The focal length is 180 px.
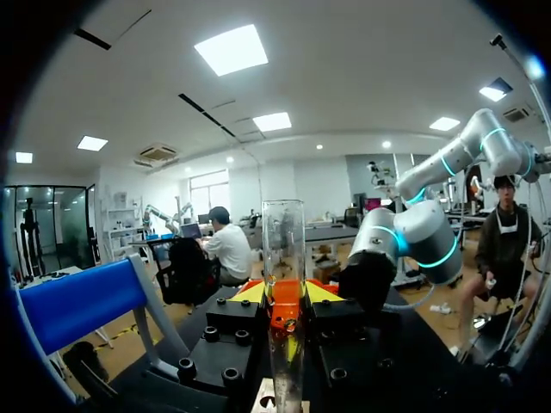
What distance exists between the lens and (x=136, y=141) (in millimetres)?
2371

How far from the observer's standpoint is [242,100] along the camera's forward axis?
2149 mm

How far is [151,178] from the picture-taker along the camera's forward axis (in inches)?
165.00

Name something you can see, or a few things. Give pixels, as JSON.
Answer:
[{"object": "test tube", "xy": [284, 250]}]

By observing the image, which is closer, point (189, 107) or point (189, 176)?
point (189, 107)

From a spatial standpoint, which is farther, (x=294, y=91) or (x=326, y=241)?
(x=294, y=91)

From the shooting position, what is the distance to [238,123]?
2.834 metres

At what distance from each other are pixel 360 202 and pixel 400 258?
3.065m

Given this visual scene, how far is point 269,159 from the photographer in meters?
5.043

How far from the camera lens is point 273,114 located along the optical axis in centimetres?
267.4

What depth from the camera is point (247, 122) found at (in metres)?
2.861

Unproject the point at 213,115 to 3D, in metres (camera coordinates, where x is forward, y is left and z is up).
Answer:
(2.412, 1.107, 1.568)

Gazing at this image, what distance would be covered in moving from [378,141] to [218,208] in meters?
4.001

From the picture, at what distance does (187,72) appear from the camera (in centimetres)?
130.7

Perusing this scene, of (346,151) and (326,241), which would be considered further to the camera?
(346,151)

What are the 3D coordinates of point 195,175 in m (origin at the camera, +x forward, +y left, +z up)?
(5.364, 2.914, 1.288)

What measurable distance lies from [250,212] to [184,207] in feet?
7.772

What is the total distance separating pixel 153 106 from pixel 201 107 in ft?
2.362
